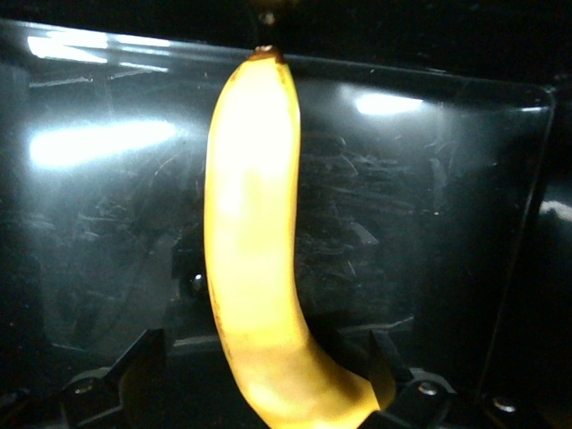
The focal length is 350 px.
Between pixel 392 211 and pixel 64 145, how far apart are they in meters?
0.154

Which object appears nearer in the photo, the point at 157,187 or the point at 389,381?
the point at 389,381

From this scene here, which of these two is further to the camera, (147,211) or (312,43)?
(147,211)

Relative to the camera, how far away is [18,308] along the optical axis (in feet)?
0.572

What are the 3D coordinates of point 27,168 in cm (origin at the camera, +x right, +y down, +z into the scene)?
(-12.2, -2.3, 16.0)

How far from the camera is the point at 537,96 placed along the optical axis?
0.150 meters

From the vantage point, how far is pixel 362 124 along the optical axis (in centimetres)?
15.4

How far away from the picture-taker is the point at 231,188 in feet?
0.408

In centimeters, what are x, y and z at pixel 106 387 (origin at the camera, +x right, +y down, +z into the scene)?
(-5.6, 5.2, 10.5)

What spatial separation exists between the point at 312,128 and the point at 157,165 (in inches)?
2.86

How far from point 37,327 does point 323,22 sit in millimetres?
197

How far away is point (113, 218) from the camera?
0.164 meters

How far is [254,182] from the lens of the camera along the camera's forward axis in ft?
0.405

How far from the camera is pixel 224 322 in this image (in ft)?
0.437

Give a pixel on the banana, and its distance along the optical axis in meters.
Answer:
(255,269), 0.129 meters

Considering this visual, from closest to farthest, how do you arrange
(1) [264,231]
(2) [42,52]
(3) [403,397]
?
(3) [403,397] < (1) [264,231] < (2) [42,52]

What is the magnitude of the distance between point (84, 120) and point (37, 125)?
0.071 ft

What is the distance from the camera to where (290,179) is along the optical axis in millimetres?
127
